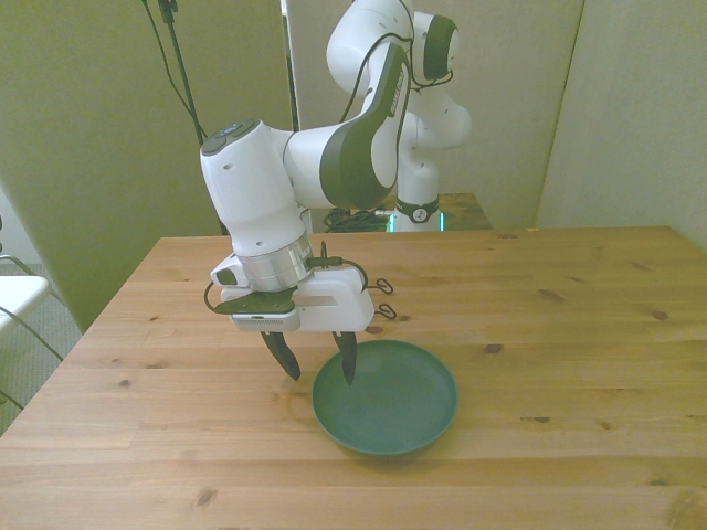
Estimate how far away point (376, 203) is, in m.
0.490
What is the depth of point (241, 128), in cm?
43.7
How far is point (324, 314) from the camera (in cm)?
51.5
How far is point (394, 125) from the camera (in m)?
0.511
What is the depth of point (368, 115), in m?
0.479
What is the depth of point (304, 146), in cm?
48.5
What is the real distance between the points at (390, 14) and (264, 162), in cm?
34.8
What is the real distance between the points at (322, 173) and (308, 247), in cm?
8.8
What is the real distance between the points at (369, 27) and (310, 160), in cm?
24.2
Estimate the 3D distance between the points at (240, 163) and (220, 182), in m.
0.030
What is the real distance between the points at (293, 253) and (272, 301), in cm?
9.1
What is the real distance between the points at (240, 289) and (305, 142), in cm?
19.4
